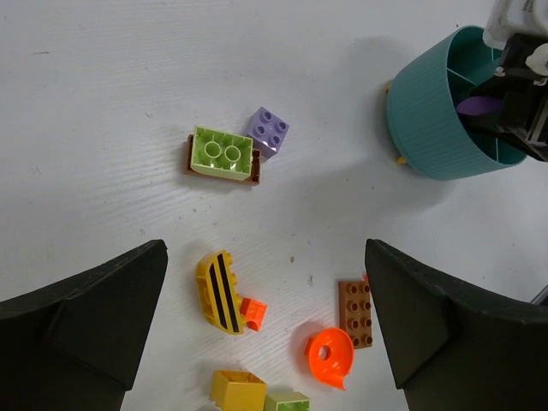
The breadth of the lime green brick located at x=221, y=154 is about 4.7 cm.
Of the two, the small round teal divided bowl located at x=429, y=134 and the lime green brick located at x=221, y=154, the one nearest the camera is the lime green brick.
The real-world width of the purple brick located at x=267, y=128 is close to 3.4 cm.
